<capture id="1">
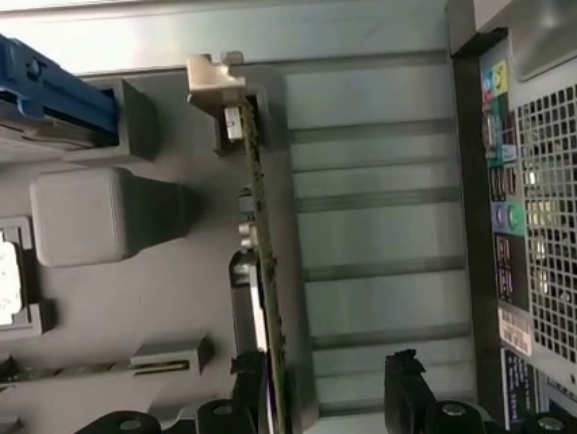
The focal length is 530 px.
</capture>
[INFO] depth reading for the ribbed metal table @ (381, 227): 31cm
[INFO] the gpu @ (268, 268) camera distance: 24cm
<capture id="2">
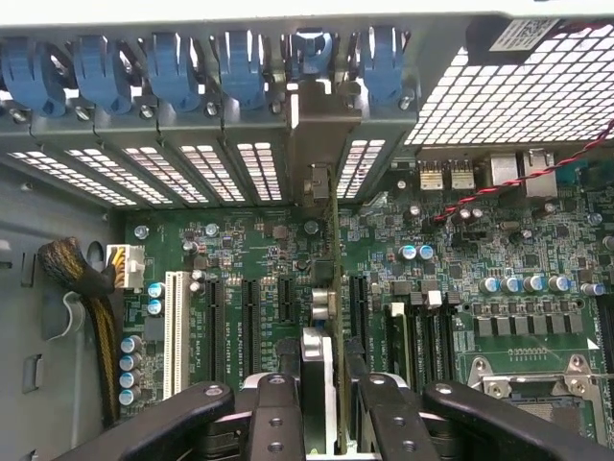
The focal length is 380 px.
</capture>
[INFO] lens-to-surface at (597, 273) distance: 22cm
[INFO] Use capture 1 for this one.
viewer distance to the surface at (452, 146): 30cm
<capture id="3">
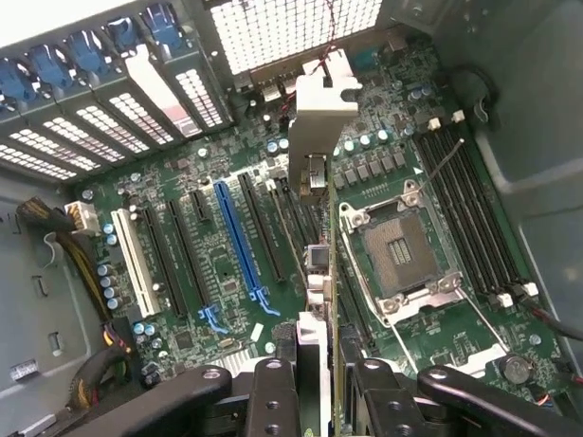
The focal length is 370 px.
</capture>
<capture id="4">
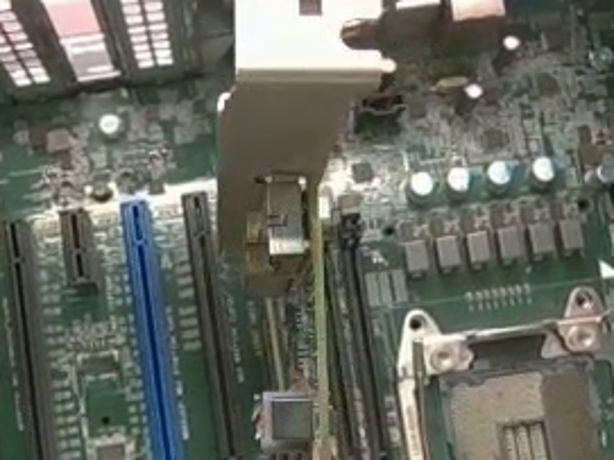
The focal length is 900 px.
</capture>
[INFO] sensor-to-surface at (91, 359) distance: 29cm
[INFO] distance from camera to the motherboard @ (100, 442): 28cm
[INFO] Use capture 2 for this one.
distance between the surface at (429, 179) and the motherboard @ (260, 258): 11cm
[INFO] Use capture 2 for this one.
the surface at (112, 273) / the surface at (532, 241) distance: 23cm
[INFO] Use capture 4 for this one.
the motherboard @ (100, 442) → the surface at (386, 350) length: 10cm
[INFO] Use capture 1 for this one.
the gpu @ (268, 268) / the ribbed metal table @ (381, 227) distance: 9cm
